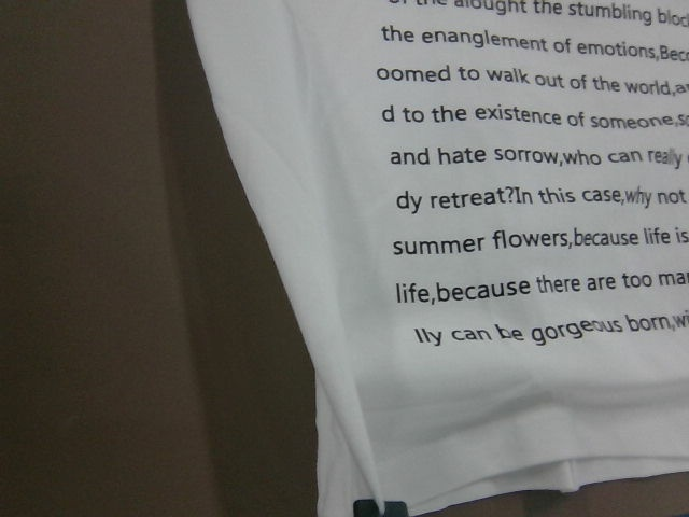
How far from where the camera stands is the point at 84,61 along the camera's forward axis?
22.1 centimetres

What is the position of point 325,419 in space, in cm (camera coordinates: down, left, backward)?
(6.0, 0.7, -19.2)

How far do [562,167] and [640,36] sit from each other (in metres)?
0.11

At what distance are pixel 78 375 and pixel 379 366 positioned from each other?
0.392 ft

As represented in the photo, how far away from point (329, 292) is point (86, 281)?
102 mm

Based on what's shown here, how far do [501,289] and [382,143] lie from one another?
89 millimetres

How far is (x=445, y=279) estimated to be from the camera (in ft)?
0.76

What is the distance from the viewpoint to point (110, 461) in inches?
7.52

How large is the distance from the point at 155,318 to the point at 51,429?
0.180 feet

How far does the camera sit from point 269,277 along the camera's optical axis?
8.60 inches

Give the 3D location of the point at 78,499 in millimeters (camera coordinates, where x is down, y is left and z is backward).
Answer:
(89, 100, -186)

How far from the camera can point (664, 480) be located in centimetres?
23.8

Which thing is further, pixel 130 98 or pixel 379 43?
pixel 379 43

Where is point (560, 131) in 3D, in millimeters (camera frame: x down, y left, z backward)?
(-68, -112, -261)

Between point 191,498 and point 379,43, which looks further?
point 379,43

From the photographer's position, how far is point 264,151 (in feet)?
0.65

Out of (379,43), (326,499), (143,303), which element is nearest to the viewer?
(326,499)

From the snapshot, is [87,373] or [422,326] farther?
[422,326]

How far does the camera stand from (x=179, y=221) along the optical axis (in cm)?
21.5

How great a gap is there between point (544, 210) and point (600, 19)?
125mm

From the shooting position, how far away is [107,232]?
208mm

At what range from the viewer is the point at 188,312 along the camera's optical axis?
0.683ft

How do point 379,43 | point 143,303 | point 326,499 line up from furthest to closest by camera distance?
1. point 379,43
2. point 143,303
3. point 326,499
